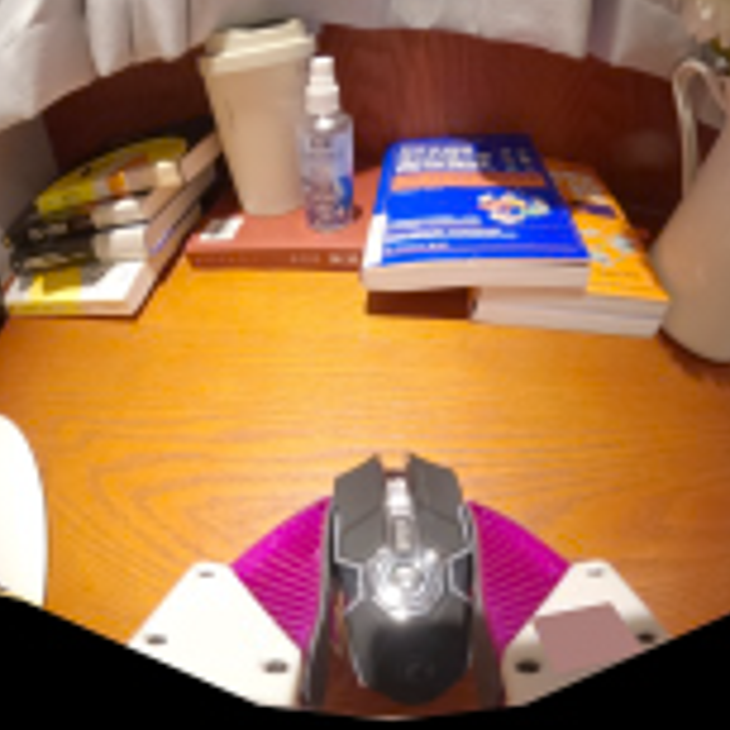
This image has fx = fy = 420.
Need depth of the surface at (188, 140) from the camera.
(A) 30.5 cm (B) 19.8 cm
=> (A) 30.5 cm
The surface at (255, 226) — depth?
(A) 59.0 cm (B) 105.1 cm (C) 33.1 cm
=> (C) 33.1 cm
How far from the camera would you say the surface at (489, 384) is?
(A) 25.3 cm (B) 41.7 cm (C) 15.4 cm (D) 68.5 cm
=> (A) 25.3 cm
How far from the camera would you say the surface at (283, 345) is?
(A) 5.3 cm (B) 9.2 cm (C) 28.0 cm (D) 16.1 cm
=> (C) 28.0 cm
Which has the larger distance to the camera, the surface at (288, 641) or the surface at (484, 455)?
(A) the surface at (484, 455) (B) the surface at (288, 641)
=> (A) the surface at (484, 455)
